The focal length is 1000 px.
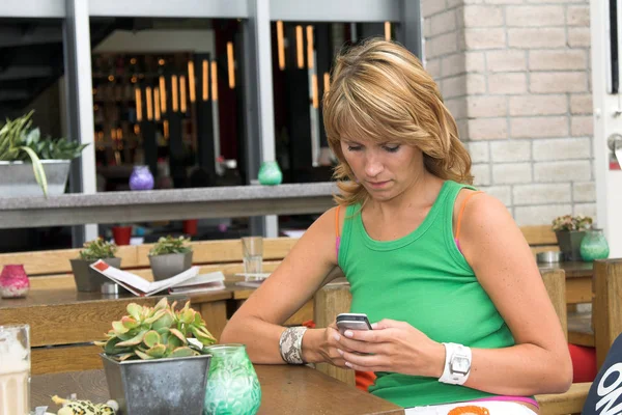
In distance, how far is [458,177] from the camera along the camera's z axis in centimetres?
197

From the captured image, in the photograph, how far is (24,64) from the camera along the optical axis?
7.65 m

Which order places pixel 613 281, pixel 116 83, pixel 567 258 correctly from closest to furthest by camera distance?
pixel 613 281, pixel 567 258, pixel 116 83

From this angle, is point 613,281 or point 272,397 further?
point 613,281

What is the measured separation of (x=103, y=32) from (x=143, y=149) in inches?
257

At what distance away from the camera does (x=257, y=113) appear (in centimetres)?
529

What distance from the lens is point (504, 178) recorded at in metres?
4.64

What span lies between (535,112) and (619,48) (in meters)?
0.49

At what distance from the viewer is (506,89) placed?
4645mm

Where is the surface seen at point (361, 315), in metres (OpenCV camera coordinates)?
(0.08, 0.17, 1.57)

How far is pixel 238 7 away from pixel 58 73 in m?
2.44

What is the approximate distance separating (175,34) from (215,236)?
5306 millimetres

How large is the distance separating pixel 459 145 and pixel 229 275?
5.92 ft

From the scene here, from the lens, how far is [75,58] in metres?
4.96

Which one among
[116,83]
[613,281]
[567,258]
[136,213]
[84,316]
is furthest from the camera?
[116,83]

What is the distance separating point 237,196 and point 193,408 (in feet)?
10.6

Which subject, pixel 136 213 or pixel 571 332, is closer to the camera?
pixel 571 332

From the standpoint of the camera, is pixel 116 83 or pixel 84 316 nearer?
pixel 84 316

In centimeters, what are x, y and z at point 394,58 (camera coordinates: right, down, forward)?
(15, -27, 184)

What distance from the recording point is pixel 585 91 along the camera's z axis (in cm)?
474

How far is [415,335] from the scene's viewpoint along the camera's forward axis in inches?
63.8

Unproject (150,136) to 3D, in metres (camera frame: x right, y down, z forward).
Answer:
(-1.91, -0.85, 12.01)

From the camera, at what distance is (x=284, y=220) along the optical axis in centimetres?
626
